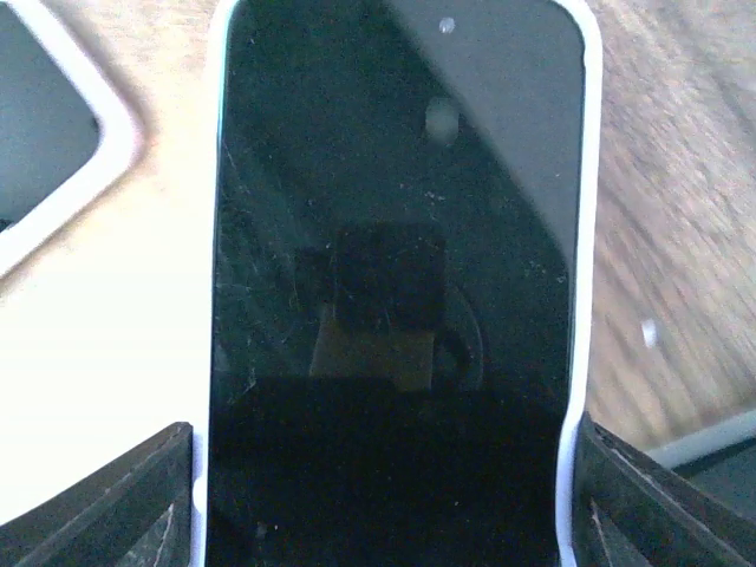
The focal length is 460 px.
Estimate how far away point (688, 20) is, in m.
0.15
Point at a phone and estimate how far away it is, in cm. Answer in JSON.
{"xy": [405, 206], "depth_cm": 8.7}
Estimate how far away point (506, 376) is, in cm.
8.7
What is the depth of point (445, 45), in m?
0.09
